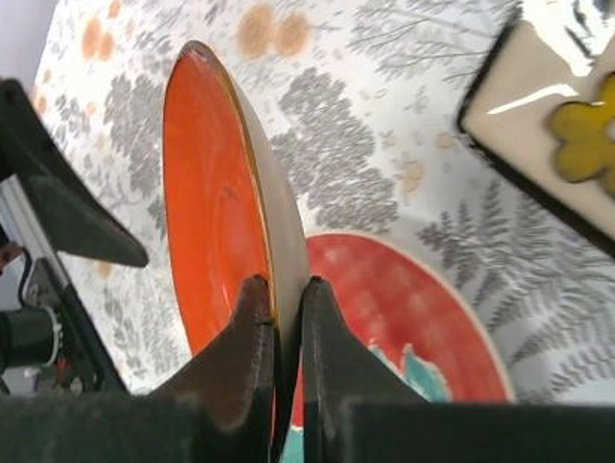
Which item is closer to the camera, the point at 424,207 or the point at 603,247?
the point at 603,247

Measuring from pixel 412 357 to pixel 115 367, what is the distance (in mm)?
345

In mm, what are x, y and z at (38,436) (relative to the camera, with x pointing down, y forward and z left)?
(12, 33, 15)

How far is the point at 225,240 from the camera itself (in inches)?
7.30

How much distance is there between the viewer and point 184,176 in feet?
0.65

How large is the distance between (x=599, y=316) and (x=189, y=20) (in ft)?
1.27

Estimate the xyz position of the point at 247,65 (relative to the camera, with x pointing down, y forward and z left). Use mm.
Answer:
(-123, 430, 44)

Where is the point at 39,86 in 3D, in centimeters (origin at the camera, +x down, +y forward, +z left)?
(-18.0, 71.7, 33.3)

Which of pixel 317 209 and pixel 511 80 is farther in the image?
pixel 317 209

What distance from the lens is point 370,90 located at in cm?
34.8

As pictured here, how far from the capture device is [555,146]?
0.23 metres

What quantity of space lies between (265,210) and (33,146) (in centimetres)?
22.9

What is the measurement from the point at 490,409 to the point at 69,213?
304 mm

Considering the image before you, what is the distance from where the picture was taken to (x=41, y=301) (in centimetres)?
65.4

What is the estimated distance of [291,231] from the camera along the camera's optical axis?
126mm

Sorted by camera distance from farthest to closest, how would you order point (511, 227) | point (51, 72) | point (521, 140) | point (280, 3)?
point (51, 72)
point (280, 3)
point (511, 227)
point (521, 140)

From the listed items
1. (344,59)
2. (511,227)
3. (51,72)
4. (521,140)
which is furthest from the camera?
(51,72)

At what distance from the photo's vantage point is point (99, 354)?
1.880 ft

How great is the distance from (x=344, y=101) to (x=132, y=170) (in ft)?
0.86

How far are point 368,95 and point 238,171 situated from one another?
212 millimetres

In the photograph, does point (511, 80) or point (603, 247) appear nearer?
point (603, 247)

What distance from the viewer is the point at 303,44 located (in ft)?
1.28

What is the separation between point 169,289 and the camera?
49.4 cm
